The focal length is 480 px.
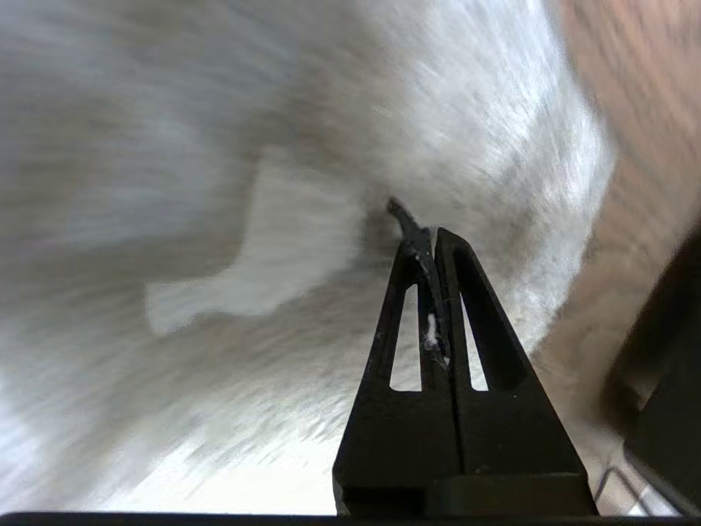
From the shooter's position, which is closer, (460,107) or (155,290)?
(155,290)

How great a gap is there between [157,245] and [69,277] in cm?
1.7

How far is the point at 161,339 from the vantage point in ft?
0.371

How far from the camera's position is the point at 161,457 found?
0.127 m

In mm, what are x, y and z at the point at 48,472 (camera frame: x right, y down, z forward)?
(-66, 46, 109)

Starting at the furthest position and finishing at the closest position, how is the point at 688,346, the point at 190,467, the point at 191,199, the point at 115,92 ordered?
the point at 688,346 > the point at 190,467 > the point at 191,199 > the point at 115,92

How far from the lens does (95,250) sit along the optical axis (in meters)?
0.092

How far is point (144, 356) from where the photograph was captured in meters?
0.112

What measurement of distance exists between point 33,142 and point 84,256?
2.2 cm

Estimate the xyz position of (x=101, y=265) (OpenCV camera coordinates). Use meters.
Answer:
(-0.047, 0.001, 0.096)

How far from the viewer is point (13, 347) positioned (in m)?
0.092

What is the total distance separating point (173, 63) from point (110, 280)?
0.043 metres

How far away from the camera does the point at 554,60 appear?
150mm

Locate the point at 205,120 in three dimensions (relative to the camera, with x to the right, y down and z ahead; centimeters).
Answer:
(-2.8, -2.8, 9.6)

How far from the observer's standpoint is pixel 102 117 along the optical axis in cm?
8.2

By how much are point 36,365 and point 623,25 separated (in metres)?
0.214

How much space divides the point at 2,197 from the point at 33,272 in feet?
0.048

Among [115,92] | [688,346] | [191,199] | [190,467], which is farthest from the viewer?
[688,346]

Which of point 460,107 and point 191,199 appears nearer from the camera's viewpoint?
point 191,199

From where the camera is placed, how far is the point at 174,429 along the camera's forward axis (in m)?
0.126

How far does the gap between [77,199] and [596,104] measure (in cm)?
17.9

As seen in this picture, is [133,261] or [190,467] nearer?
[133,261]

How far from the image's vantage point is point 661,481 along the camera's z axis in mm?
312
